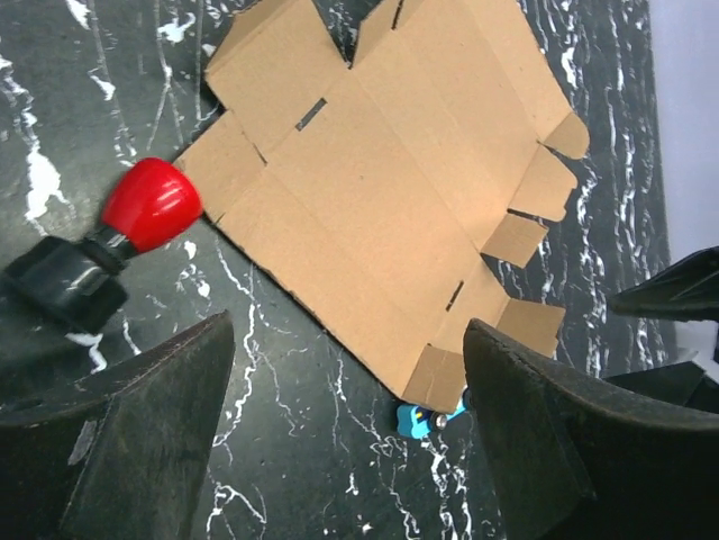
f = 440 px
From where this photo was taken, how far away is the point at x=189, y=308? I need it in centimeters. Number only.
22.5
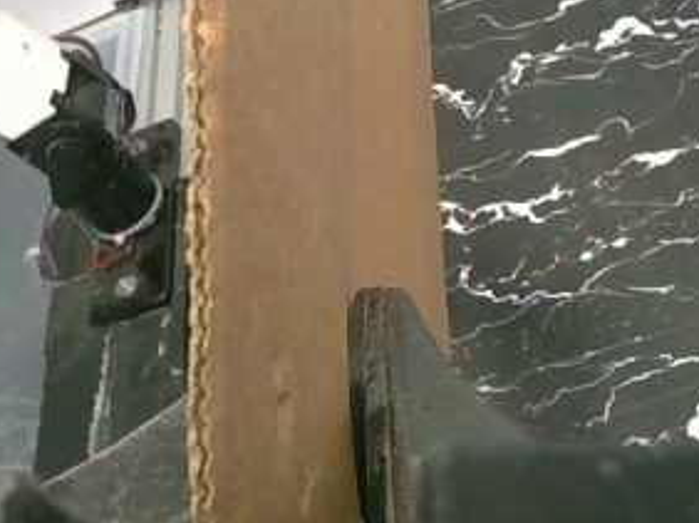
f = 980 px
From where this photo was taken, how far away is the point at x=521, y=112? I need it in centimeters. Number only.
69.8
